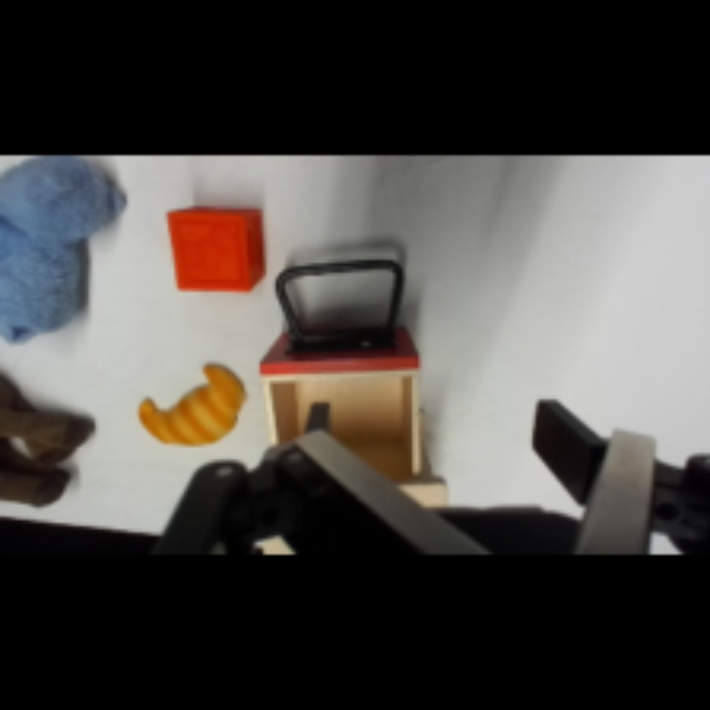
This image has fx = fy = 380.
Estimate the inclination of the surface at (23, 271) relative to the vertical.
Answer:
55 degrees.
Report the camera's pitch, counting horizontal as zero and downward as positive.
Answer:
67 degrees.
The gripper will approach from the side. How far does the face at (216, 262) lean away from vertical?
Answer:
87 degrees.
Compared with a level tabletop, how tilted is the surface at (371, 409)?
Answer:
2 degrees.
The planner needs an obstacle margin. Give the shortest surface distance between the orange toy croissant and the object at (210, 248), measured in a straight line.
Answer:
9.1 centimeters.
